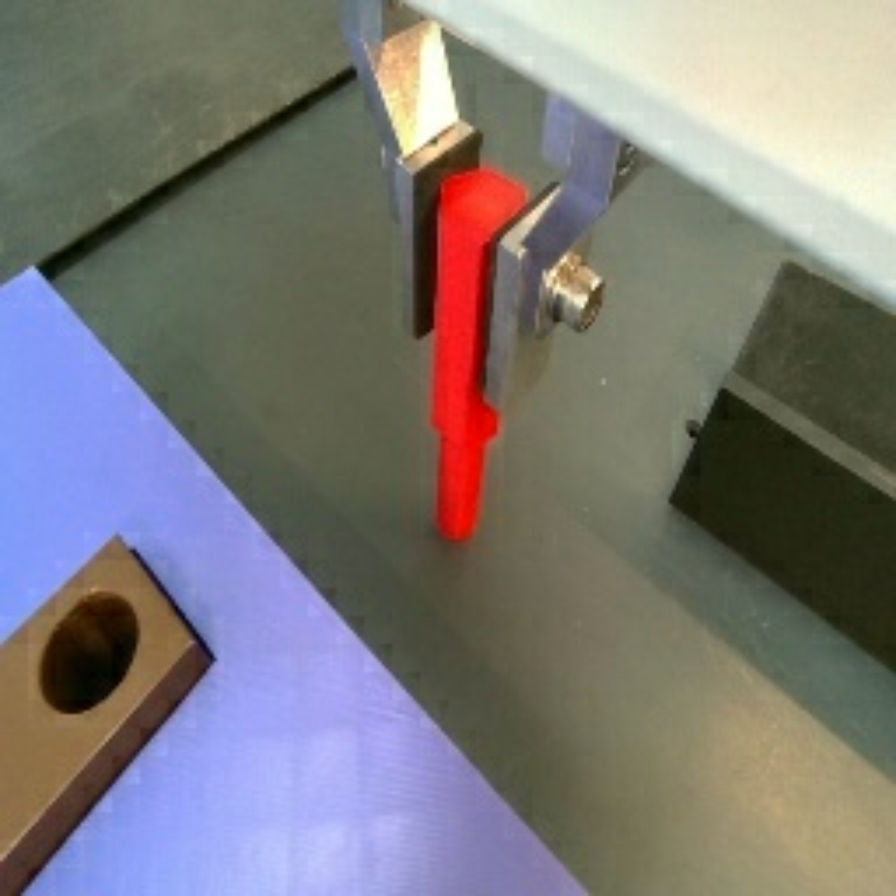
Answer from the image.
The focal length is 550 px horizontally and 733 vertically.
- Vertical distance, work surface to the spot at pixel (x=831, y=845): 0 mm.
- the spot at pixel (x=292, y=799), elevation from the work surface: 53 mm.
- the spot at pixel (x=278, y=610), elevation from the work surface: 53 mm.
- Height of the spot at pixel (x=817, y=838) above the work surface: 0 mm.
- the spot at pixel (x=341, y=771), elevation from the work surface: 53 mm.
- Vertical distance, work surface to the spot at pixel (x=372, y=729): 53 mm.
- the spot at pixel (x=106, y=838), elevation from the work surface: 54 mm.
